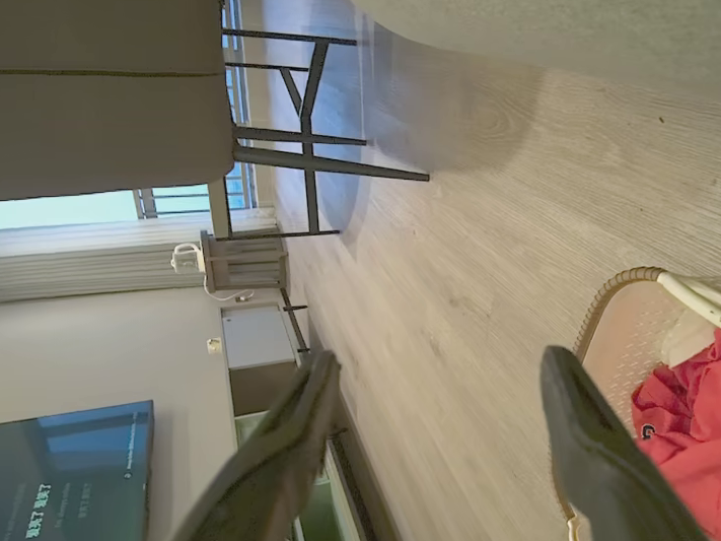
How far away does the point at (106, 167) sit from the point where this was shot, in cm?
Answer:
About 91.2 cm.
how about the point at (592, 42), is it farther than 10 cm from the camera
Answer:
Yes.
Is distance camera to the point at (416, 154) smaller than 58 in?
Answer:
Yes.
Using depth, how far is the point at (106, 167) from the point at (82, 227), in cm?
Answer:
About 319.0 cm apart.
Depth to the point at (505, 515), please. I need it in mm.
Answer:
Roughly 902 mm.
